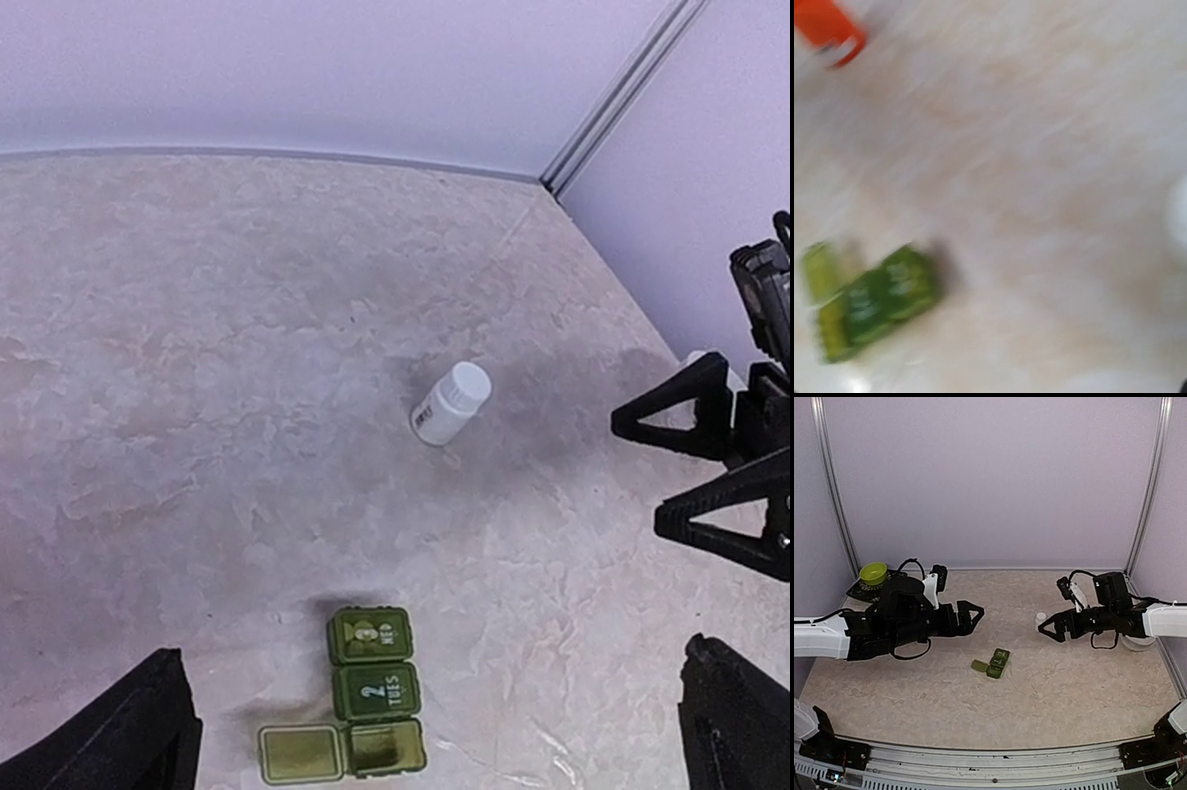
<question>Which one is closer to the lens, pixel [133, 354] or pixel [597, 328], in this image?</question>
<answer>Pixel [133, 354].</answer>
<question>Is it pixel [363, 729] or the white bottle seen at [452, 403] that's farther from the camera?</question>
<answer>The white bottle seen at [452, 403].</answer>
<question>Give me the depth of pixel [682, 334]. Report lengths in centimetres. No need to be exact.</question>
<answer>70 cm.</answer>
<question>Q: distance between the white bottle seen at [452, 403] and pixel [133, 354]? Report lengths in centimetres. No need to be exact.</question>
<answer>21 cm.</answer>
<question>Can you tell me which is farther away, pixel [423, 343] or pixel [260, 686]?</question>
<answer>Pixel [423, 343].</answer>
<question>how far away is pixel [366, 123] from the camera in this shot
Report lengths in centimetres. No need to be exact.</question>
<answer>58 cm.</answer>
